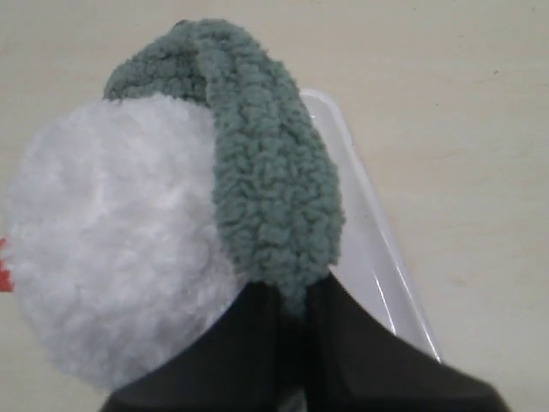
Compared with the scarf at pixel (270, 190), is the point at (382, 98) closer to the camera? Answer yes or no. No
